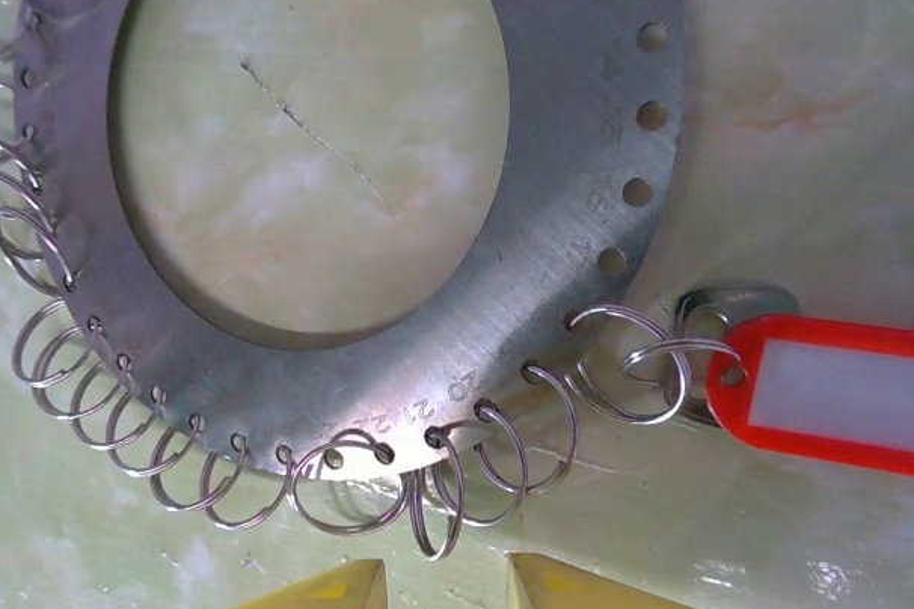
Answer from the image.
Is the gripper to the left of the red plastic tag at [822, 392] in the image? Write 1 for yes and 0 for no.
1
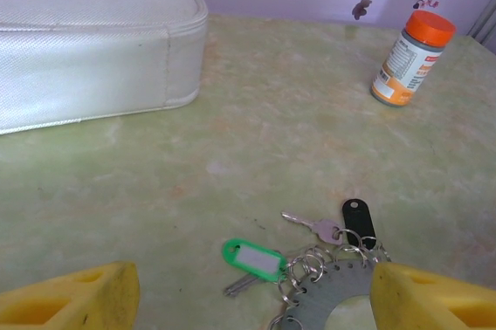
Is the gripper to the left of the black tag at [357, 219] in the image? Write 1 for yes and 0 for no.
1
